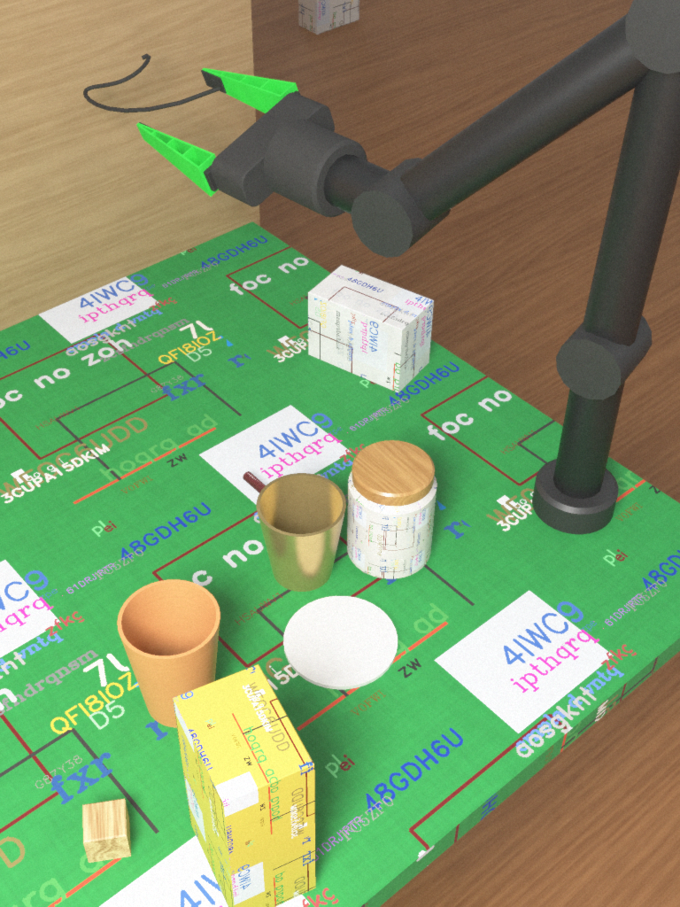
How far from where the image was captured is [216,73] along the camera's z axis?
1.13 metres

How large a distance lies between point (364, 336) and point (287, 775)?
0.61 meters

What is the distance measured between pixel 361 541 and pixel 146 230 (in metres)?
0.56

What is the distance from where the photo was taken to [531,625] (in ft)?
3.38

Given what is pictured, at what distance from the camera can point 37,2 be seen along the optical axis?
1157mm

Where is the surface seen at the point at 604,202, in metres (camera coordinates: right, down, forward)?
(0.622, -0.591, 2.764)

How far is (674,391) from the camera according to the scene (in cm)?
225.0

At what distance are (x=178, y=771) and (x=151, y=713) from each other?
55 millimetres

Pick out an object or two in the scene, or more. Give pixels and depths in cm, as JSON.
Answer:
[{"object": "box", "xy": [248, 789], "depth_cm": 72.6}]

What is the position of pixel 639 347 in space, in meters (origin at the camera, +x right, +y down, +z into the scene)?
(0.253, -0.089, 0.993)

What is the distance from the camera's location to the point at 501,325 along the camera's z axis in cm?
240.2

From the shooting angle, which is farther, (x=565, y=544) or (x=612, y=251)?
(x=565, y=544)

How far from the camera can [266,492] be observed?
1.03 m

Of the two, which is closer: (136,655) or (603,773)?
(136,655)

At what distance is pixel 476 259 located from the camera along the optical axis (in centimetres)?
257.9

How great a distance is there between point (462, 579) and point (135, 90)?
25.64 inches

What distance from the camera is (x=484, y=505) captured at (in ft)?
3.74

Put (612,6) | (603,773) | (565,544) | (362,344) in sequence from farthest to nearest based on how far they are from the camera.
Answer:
(612,6) > (603,773) > (362,344) > (565,544)
